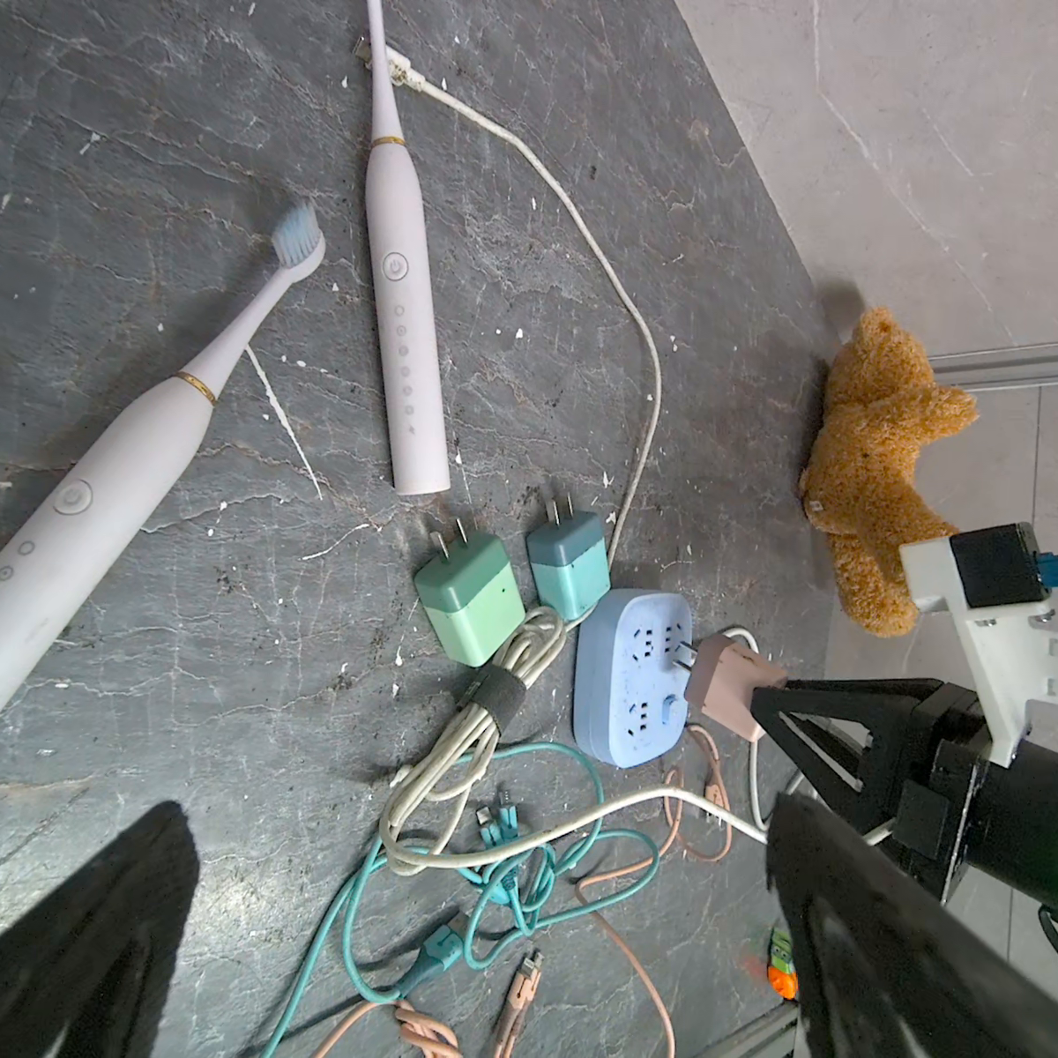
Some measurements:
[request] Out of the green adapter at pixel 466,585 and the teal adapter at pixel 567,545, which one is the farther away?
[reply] The teal adapter is more distant.
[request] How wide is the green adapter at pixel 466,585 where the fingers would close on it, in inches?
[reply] roughly 2in
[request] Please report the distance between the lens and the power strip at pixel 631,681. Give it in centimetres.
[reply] Roughly 35cm from the viewpoint.
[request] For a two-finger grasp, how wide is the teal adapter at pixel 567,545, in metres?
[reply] Something like 0.04m.
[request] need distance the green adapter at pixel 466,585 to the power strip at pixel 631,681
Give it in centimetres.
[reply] About 15cm apart.
